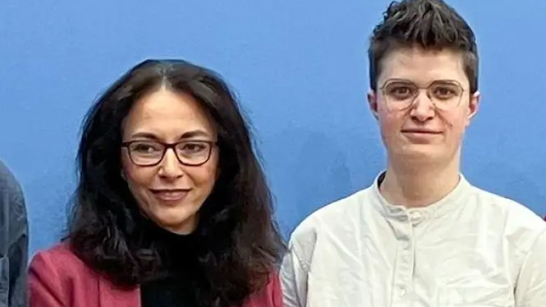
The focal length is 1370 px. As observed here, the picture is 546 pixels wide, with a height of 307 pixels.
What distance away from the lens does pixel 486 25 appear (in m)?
2.50

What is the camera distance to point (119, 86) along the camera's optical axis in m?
1.94

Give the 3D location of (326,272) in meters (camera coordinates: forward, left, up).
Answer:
(2.06, -0.08, -0.18)

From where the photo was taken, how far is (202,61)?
2258 millimetres

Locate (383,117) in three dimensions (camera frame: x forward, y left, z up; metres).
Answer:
(2.03, -0.16, 0.05)

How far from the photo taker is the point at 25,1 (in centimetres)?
211

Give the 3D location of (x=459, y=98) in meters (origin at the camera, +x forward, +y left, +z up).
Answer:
(2.01, -0.27, 0.08)

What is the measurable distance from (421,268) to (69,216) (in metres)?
0.52

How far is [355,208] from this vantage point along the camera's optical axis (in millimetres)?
2099

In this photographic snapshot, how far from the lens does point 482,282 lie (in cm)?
200

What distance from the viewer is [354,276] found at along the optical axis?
204 cm

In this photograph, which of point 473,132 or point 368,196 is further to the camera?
point 473,132

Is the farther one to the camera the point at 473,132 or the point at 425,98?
the point at 473,132

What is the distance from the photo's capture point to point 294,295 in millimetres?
2098

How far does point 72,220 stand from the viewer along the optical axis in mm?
1947

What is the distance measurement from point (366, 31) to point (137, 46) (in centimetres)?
43

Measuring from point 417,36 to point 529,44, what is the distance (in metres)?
0.60

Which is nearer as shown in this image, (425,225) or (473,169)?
(425,225)

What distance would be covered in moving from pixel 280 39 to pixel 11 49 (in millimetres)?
468

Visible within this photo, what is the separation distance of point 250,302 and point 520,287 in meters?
0.40

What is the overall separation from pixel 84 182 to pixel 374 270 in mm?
447
